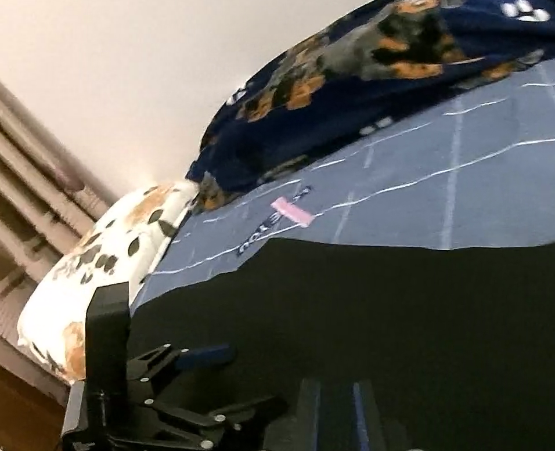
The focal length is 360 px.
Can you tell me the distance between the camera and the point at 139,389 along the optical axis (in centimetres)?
25.0

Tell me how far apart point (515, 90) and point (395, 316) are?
33.1cm

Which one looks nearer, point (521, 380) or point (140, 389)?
point (521, 380)

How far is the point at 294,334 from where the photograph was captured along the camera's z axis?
10.94 inches

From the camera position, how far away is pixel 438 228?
27.1 cm

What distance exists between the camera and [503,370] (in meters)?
0.145

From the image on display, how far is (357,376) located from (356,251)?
12.0 cm

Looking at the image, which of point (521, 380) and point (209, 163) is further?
point (209, 163)

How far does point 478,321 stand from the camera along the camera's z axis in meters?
0.176

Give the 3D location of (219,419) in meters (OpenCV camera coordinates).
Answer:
(-0.042, 0.124, 0.207)

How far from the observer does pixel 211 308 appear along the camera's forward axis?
388 millimetres

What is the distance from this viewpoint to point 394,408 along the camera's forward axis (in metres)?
0.173

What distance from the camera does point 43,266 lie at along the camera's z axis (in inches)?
40.45

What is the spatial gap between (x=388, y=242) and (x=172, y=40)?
2.365 feet

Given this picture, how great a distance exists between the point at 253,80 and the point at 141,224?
1.466ft

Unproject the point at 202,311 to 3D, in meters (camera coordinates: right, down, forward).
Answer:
(-0.086, 0.095, 0.394)

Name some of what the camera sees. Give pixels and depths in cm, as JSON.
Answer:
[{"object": "pants", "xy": [450, 322], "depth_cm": 18.9}, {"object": "spotted pillow", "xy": [101, 264], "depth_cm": 84.6}]

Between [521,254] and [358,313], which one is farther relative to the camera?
[358,313]
